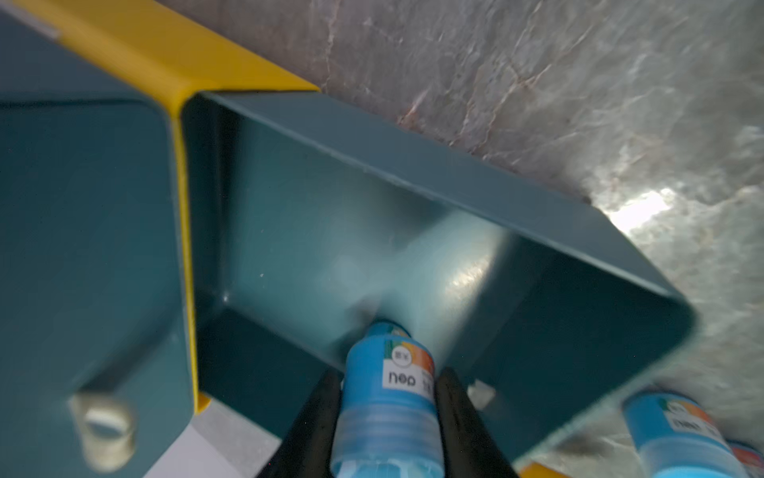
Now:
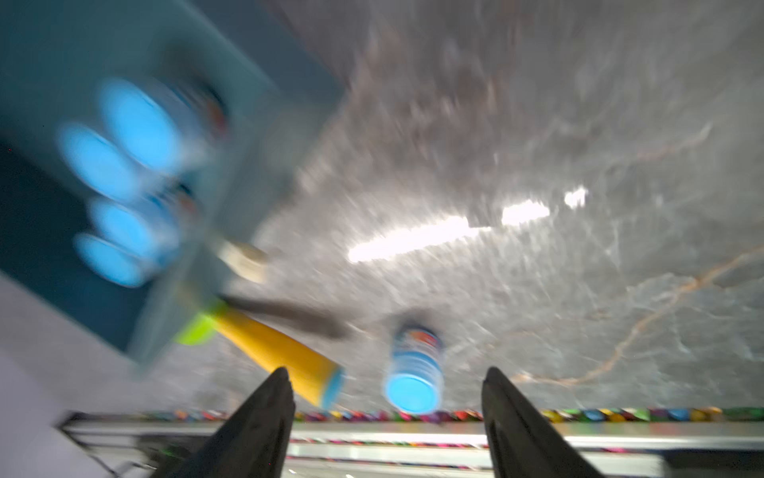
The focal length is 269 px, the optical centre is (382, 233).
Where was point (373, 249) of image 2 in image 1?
hidden
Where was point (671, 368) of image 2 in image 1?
out of view
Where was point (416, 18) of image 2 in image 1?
[689, 119]
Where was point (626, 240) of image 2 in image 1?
out of view
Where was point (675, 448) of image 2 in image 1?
out of view
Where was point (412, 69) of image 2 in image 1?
[688, 168]
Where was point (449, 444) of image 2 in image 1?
out of view
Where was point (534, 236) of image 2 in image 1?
out of view
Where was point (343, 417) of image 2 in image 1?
out of view
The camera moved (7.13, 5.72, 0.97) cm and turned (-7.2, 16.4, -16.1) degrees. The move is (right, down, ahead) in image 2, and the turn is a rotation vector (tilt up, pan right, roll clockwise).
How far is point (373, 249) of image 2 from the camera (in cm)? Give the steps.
Match in image 1: hidden, so can't triangulate
Depth by eye ≈ 15.8 cm
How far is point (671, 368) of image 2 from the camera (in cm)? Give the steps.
Match in image 1: out of view, so can't triangulate
Depth by eye ≈ 14.7 cm
